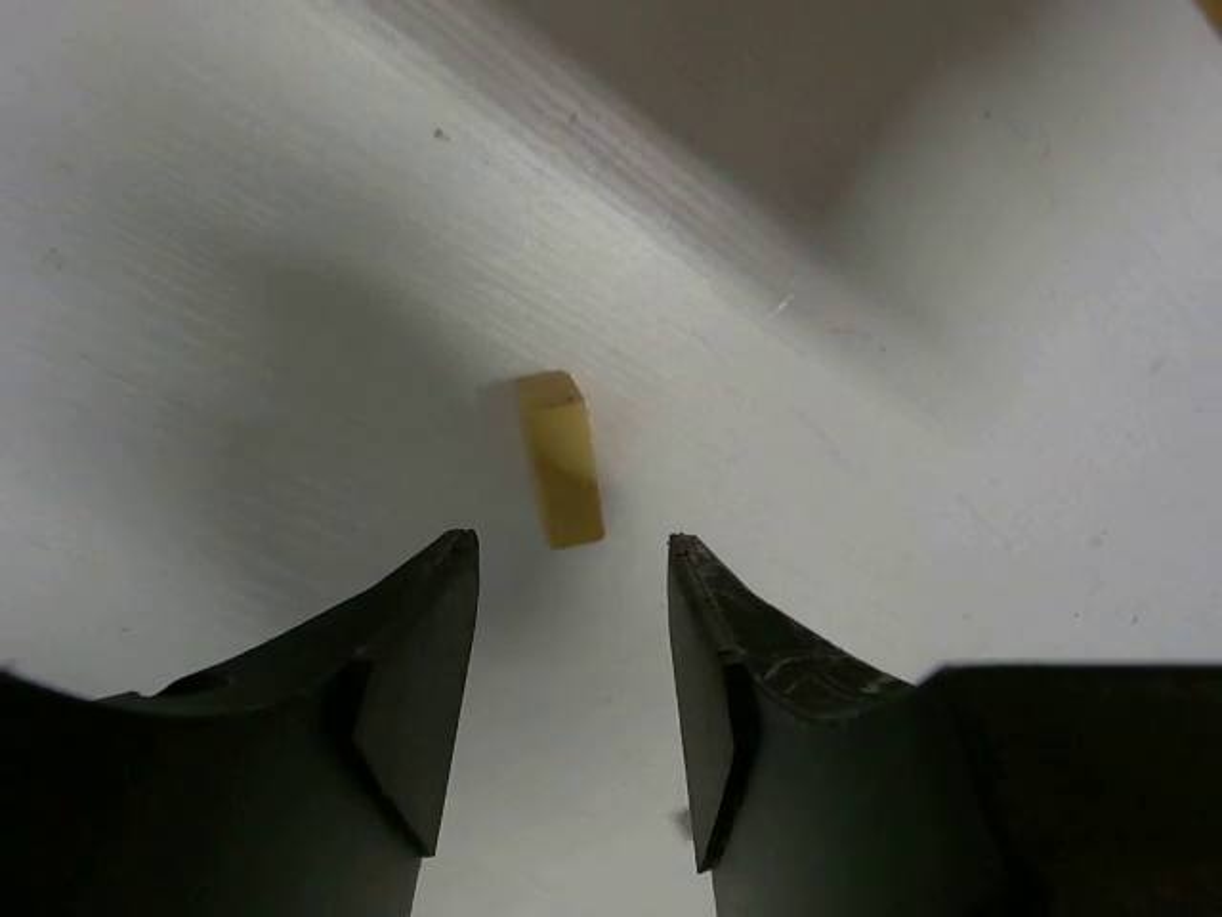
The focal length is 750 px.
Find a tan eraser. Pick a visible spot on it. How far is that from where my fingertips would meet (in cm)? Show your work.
Where the fingertips would meet: pixel (569, 550), depth ≈ 14.9 cm
Tan eraser: pixel (554, 411), depth ≈ 14.5 cm
Forward = object depth - fingertip depth = 14.5 - 14.9 = -0.4 cm
Right of the fingertips ≈ -0.3 cm
Down from the fingertips ≈ -2.7 cm
Straight-line distance = √(forward² + right² + down²) = √((-0.4)² + (-0.3)² + (-2.7)²) = 2.7 cm
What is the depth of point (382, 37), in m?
0.134
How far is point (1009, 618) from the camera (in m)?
0.227
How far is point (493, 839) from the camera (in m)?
0.221
